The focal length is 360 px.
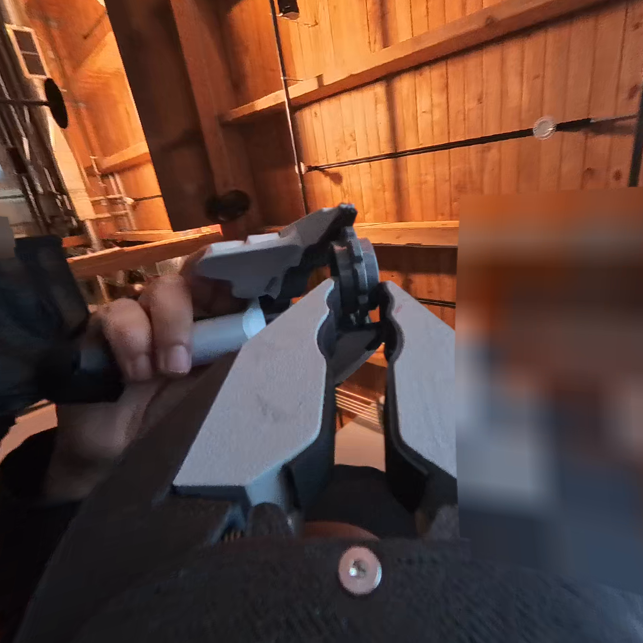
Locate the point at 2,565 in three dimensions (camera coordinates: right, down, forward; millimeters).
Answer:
(-181, 141, 235)

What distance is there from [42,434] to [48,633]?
0.843ft

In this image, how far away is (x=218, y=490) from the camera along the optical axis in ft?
0.218

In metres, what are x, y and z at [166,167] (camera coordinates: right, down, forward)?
(-1.583, -1.619, 4.028)

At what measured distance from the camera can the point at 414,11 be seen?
2526mm

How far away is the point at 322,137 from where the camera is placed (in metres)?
3.525

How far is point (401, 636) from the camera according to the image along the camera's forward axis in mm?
44

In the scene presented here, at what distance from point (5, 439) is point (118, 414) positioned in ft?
16.168

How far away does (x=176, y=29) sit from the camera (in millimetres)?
3686

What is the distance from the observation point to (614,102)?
1938 mm

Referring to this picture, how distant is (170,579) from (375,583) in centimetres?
2.8

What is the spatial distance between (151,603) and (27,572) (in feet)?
0.857

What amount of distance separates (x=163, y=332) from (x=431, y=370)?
0.469 feet

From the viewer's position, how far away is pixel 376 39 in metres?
2.791

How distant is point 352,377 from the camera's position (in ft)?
14.016

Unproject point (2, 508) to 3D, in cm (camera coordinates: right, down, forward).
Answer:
(-17.6, 10.5, 22.8)

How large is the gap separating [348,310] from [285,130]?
419.5 cm

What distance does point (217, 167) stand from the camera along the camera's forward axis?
162.67 inches
